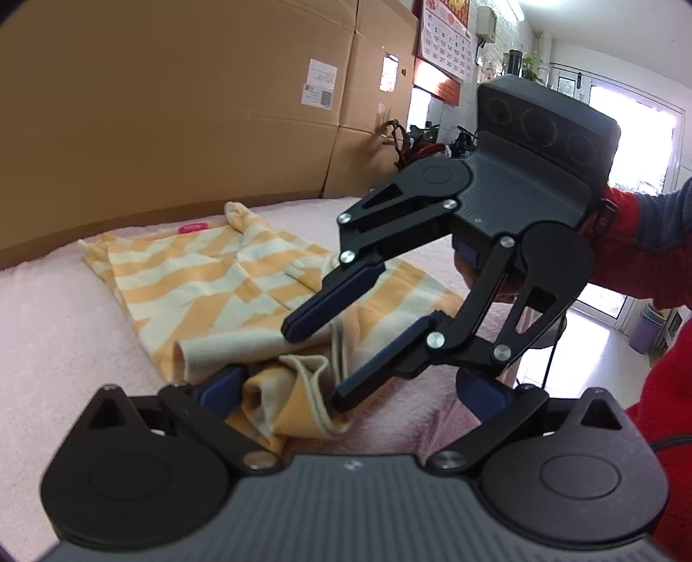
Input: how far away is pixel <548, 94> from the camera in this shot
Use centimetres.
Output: 12.3 cm.
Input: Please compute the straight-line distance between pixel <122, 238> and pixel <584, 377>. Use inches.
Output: 75.5 in.
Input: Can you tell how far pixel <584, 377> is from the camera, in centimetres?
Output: 136.8 cm.
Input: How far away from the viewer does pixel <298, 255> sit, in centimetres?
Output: 33.7 cm.
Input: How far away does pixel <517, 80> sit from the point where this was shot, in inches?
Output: 5.3 in.
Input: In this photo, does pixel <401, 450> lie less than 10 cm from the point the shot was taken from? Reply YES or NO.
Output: NO.
